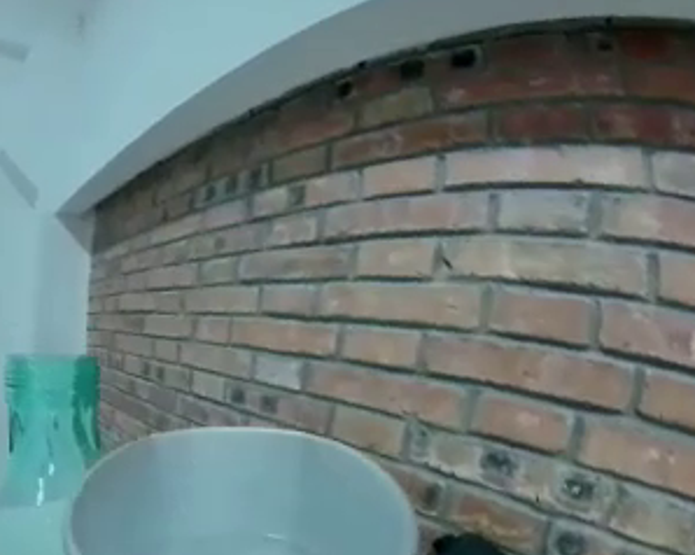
Prompt: Estimate the true distance between the spot at column 297, row 192 and the jar at column 45, row 425. [meters] Leave out the unit.
Response: 0.537

Prompt: Estimate how far from the lens the jar at column 45, row 425 is. [meters] Leave out the unit.
Response: 0.143

Prompt: What depth would a depth sensor at the camera report for the spot at column 248, row 294? [meters] Leave out the unit.
Response: 0.638

Prompt: Find the real distance, not the image one, between the spot at column 299, row 325 and the spot at column 316, row 260. [meters] Leave out the unit.
Response: 0.105

